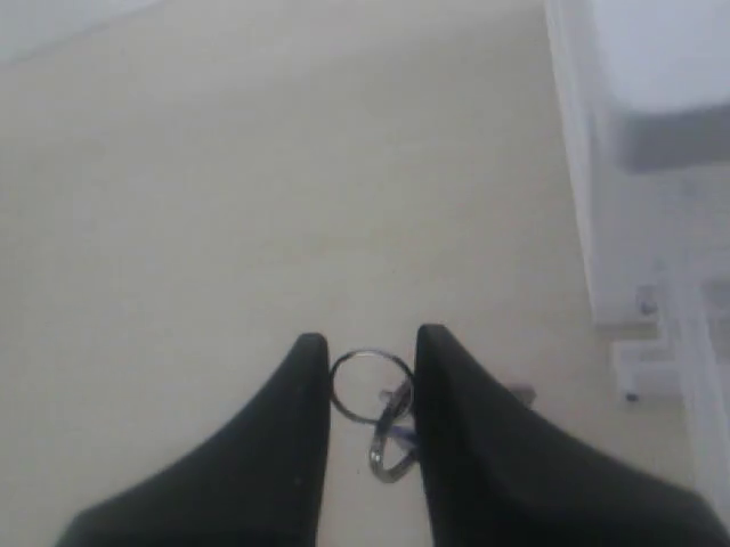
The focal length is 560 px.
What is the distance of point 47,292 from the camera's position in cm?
45.8

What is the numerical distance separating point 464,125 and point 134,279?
27.2 cm

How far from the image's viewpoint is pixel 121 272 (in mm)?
440

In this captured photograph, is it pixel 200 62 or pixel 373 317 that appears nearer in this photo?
pixel 373 317

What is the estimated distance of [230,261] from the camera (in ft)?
1.340

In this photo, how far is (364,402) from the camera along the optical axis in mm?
333

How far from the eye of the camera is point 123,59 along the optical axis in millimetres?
559

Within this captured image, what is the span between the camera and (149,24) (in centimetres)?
57.0

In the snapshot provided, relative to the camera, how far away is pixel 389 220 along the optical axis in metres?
0.379

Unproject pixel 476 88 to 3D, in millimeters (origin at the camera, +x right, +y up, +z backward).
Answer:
(81, 115, -404)

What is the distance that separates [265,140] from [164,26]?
20.9 cm

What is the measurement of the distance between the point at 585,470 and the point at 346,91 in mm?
406

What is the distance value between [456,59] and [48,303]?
1.218ft

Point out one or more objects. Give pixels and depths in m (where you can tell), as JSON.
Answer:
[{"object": "keys", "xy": [391, 450]}, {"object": "table", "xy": [228, 172], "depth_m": 0.448}]

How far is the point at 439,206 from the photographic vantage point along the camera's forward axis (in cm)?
37.1

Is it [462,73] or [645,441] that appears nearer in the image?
[645,441]

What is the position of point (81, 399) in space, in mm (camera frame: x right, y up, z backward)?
(-199, -107, -401)
